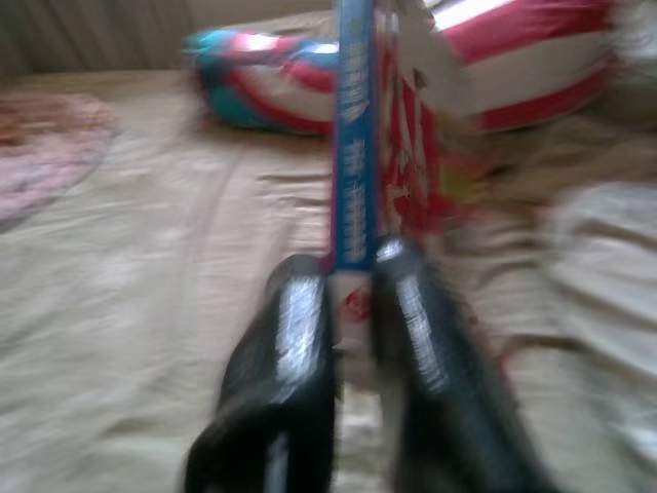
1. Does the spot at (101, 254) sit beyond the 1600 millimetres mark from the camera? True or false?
false
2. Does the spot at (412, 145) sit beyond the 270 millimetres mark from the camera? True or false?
false
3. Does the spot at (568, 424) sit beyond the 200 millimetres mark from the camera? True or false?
true
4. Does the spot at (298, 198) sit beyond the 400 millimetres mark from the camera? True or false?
true
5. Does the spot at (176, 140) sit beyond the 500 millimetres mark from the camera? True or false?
true
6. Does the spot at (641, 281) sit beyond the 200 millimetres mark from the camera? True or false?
true
